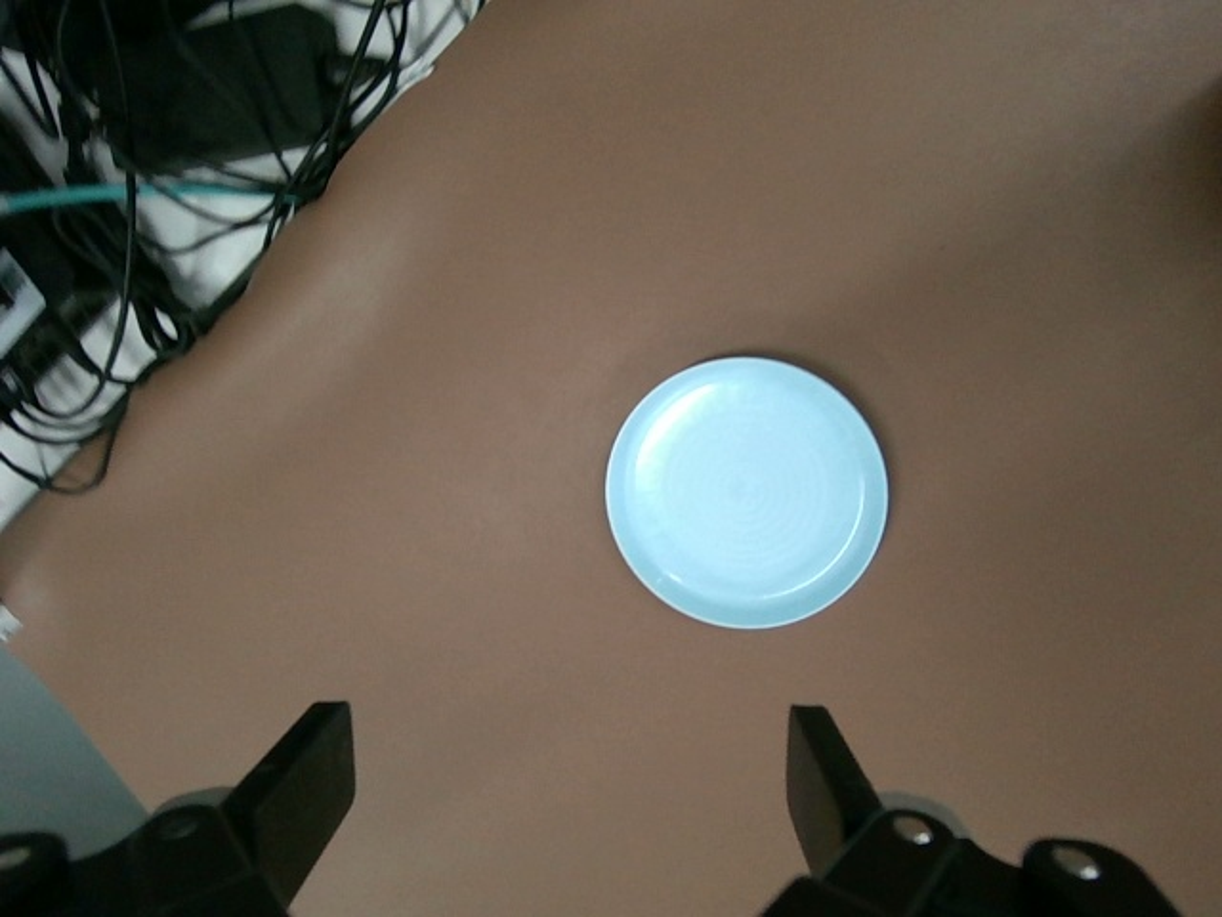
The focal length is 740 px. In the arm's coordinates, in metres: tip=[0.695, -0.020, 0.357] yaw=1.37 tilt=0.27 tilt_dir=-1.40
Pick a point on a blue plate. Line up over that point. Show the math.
Blue plate: at (745, 469)
Where the gripper would land: (731, 464)
Error right in the picture ≈ 0.010 m
Error up in the picture ≈ -0.003 m
Picture right, in the arm's axes = (cos(yaw), sin(yaw)) = (cos(1.37), sin(1.37)) = (0.199, 0.980)
Picture up, in the arm's axes = (-sin(yaw), cos(yaw)) = (-0.980, 0.199)
Move = error right × picture right + error up × picture up = 0.010 × (0.199, 0.980) + (-0.003) × (-0.980, 0.199) = (0.005, 0.009) m
Goal = tip + move = (0.695, -0.020) + (0.005, 0.009) = (0.700, -0.011) m
Distance to move = √(0.005² + 0.009²) = 0.010 m
Lined up to begin with (within 0.02 m)? 0.010 < 0.02, so yes
